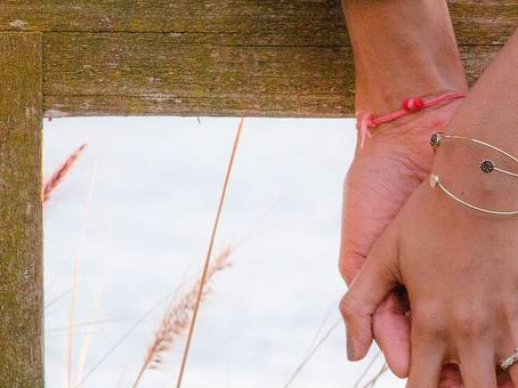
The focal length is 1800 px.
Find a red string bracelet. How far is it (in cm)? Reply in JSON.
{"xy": [405, 110], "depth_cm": 106.3}
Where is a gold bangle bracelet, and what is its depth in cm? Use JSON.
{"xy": [488, 162], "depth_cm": 100.7}
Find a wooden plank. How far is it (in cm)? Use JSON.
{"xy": [330, 79], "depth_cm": 108.8}
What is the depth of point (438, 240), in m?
1.013
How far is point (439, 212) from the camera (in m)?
1.016
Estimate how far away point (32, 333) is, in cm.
107.8
